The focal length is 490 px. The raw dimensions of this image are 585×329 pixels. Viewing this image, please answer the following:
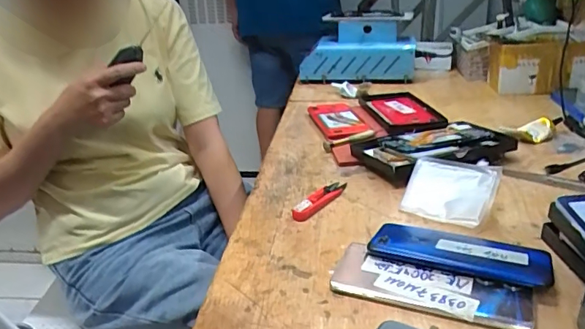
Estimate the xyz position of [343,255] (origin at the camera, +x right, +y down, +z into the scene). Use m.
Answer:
(0.048, 0.086, 0.461)

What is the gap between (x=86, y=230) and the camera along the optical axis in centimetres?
72.8

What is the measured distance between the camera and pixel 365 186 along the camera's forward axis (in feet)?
1.941

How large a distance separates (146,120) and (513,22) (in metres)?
0.693

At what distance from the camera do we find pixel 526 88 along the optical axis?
0.842 metres

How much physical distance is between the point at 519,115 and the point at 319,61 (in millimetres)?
373

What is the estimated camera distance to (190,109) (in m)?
0.805

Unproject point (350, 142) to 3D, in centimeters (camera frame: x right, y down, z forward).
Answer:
(8.4, -3.2, 70.5)

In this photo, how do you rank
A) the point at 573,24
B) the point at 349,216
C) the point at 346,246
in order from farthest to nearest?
the point at 573,24 → the point at 349,216 → the point at 346,246

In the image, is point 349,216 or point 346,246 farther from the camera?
point 349,216

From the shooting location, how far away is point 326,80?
99.5 centimetres

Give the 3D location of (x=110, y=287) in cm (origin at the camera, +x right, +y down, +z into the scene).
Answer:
(-26.5, 18.0, 71.0)

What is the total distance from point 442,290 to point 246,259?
18.0cm

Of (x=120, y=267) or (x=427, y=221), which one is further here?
(x=120, y=267)

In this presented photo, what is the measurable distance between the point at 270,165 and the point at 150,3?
1.081 feet

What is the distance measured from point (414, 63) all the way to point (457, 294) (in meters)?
0.649

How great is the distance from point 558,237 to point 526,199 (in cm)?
10.4

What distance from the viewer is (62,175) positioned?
2.384ft

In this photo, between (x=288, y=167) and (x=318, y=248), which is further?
(x=288, y=167)

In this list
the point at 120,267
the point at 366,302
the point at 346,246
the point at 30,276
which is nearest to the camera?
the point at 366,302

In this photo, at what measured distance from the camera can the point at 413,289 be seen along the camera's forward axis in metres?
0.405

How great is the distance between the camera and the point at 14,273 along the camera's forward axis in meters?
1.536

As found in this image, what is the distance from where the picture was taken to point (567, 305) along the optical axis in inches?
15.26
